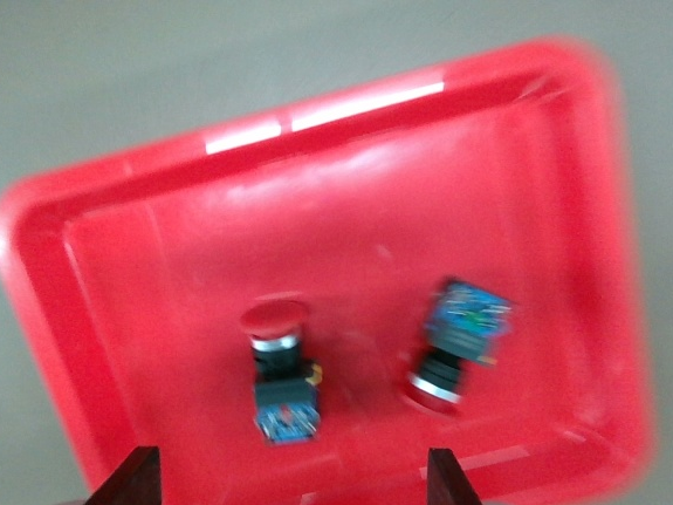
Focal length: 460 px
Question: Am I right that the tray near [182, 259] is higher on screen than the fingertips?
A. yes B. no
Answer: A

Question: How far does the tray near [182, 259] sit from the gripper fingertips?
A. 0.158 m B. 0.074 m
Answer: A

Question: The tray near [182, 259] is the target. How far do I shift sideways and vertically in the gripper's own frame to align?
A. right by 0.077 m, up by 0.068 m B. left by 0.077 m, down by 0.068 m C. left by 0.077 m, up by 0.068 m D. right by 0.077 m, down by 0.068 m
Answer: C

